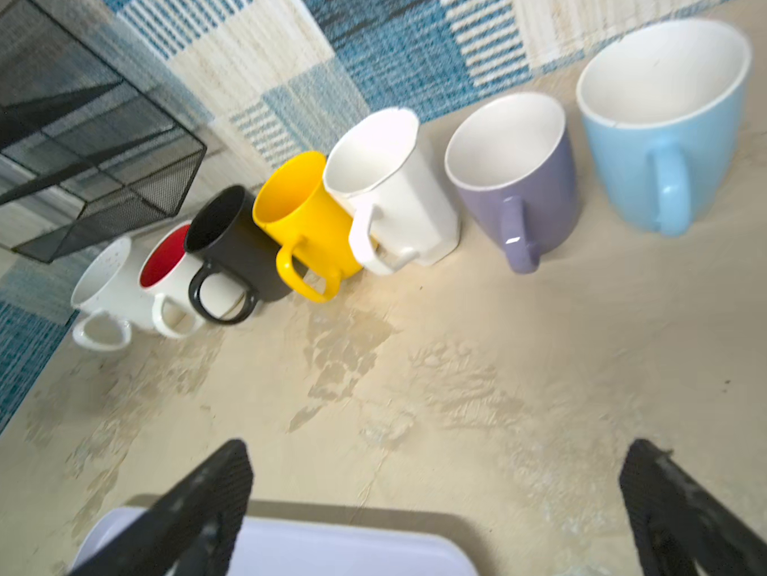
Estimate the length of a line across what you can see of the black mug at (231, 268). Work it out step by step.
True size ≈ 11.1 cm
Edges: (199, 212), (254, 307)
Size in pixels = √((254 - 199)² + (307 - 212)²) = 110 px
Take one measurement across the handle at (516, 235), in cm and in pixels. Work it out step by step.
True size ≈ 4.6 cm
Edges: (504, 199), (529, 272)
Size in pixels = √((529 - 504)² + (272 - 199)²) = 77 px
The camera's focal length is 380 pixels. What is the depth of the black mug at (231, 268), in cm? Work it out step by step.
Depth = focal length × true size / size in pixels = 380 × 11.1 / 110 = 38.3 cm
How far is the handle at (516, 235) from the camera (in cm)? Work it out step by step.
Depth = focal length × true size / size in pixels = 380 × 4.6 / 77 = 22.7 cm
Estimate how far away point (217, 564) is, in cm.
8.2
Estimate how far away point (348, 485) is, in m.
0.272
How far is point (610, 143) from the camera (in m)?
0.212
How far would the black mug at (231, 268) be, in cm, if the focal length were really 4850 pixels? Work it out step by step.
Depth = focal length × true size / size in pixels = 4850 × 11.1 / 110 = 489.4 cm
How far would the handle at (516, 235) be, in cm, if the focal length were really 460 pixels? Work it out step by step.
Depth = focal length × true size / size in pixels = 460 × 4.6 / 77 = 27.5 cm
